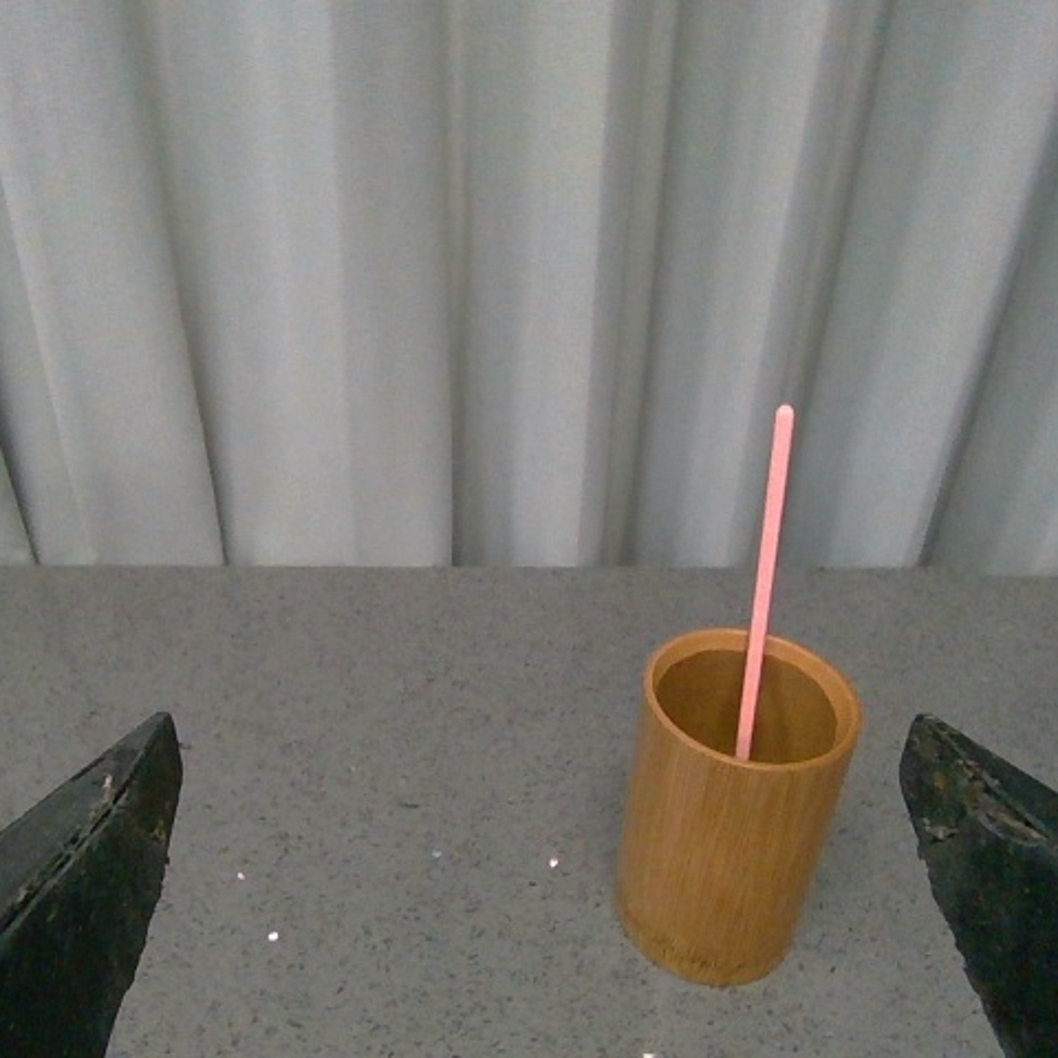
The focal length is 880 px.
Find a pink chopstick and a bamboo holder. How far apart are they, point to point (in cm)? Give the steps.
Pink chopstick: pixel (783, 413), depth: about 36.0 cm
Bamboo holder: pixel (724, 832), depth: about 32.4 cm
Offset across the image: about 16.5 cm
Depth offset = 36.0 - 32.4 = 3.6 cm
Total distance = sqrt(offset across the image^2 + depth offset^2) = sqrt(16.5^2 + 3.6^2) = 16.9 cm
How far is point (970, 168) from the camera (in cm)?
52.0
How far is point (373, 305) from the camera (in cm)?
54.8
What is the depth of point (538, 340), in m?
0.579
